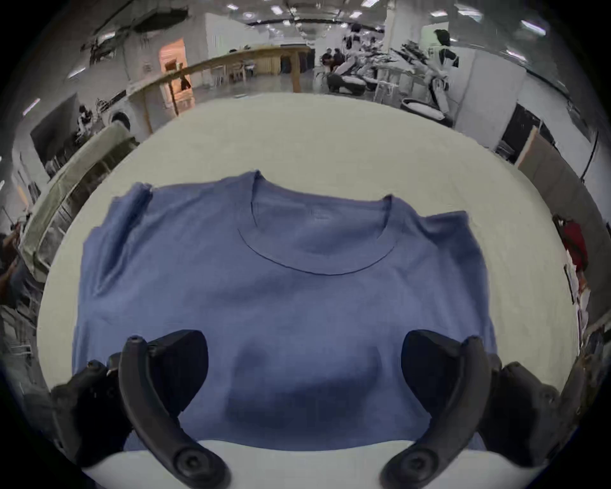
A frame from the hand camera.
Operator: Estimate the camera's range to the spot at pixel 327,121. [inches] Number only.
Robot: 14.7
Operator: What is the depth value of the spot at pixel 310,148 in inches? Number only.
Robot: 11.0
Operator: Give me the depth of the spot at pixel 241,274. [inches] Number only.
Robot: 6.0
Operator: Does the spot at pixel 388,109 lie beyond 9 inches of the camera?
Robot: Yep
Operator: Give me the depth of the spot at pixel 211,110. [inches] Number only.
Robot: 19.3
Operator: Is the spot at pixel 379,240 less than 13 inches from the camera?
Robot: Yep
